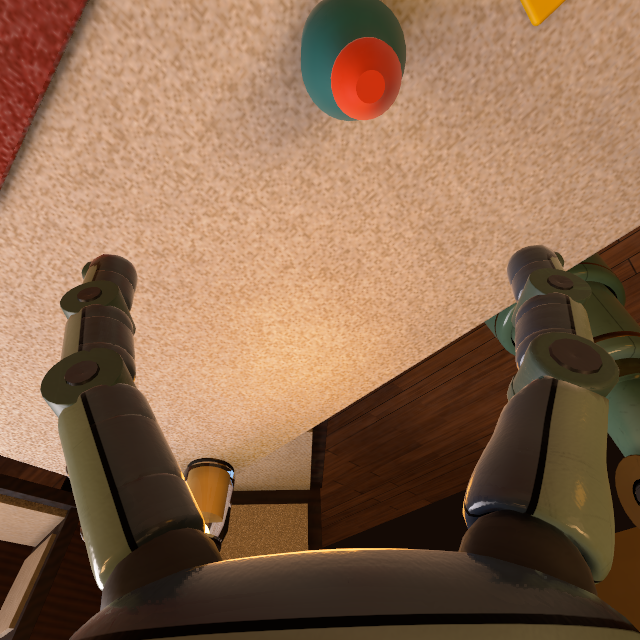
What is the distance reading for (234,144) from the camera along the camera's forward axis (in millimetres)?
398

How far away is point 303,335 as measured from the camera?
58.0 centimetres

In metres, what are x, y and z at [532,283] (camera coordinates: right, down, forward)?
(0.043, -0.007, 0.076)

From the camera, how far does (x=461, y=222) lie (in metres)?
0.47

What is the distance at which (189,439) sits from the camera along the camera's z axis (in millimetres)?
753

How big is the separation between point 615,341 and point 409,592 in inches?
28.14

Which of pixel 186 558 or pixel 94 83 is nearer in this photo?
pixel 186 558

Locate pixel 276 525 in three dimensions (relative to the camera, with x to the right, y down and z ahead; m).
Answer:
(-0.156, 0.735, 1.359)

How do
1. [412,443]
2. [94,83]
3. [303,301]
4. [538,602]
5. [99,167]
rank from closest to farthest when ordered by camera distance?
[538,602]
[94,83]
[99,167]
[303,301]
[412,443]

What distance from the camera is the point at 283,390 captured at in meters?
0.66

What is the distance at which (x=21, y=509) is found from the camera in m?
1.51

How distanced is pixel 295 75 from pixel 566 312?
37.8 centimetres

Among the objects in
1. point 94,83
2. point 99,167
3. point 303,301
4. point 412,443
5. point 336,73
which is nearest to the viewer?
point 336,73

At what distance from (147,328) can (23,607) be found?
4.930 ft

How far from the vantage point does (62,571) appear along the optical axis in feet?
8.53

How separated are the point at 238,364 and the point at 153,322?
14.5 centimetres

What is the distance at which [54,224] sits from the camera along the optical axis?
449 millimetres

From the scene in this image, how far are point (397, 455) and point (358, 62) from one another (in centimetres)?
238.4

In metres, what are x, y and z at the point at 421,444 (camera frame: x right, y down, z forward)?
(0.601, 0.737, 2.247)

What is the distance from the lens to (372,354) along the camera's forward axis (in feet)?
2.01

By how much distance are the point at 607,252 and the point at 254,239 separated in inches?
59.06

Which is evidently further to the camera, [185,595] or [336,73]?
[336,73]

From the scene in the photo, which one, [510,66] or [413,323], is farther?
[413,323]
